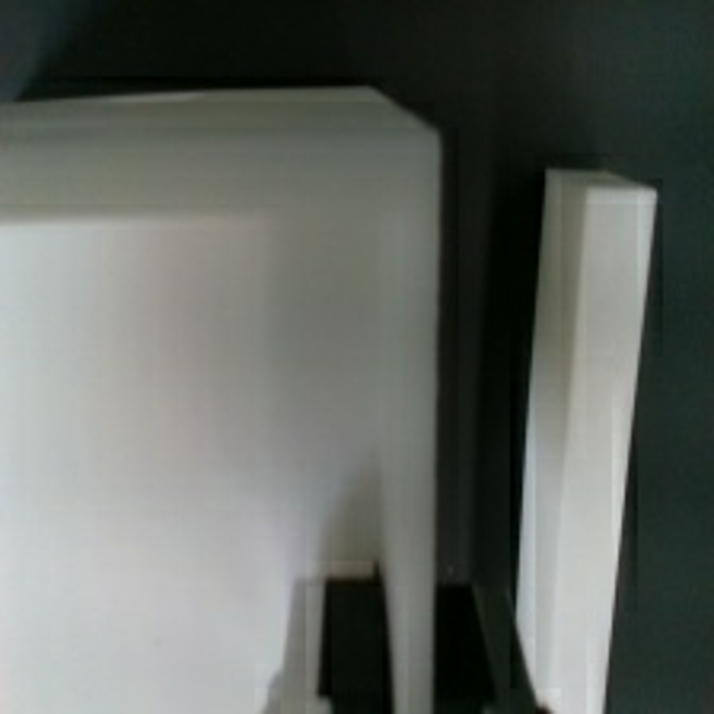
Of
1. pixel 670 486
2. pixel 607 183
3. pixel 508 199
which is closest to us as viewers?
pixel 607 183

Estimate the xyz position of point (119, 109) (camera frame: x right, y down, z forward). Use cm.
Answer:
(-7.6, -4.3, 15.9)

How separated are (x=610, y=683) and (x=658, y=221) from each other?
0.352ft

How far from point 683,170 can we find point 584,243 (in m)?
0.06

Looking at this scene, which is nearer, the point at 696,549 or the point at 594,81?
the point at 594,81

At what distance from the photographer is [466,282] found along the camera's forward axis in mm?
178

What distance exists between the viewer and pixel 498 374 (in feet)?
0.60

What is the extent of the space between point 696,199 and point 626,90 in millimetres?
35

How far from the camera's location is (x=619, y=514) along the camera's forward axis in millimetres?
162

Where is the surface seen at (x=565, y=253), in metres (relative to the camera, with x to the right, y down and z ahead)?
(0.064, -0.017, 0.159)

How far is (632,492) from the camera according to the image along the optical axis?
194 millimetres

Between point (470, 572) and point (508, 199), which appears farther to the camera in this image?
point (470, 572)

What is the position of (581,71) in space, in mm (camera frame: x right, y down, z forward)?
(73, -52, 168)

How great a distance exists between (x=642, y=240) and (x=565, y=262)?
0.069ft

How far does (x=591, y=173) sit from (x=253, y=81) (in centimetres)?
11.3

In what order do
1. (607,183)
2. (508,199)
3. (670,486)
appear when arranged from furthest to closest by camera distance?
(670,486) → (508,199) → (607,183)

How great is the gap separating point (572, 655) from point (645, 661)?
6.1 cm

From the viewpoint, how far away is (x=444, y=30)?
0.537ft

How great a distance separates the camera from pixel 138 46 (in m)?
0.16

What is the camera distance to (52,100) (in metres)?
0.16

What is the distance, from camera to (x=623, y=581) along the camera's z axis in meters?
0.20

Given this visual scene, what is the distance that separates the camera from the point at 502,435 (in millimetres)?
188

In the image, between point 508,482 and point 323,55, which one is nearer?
point 323,55
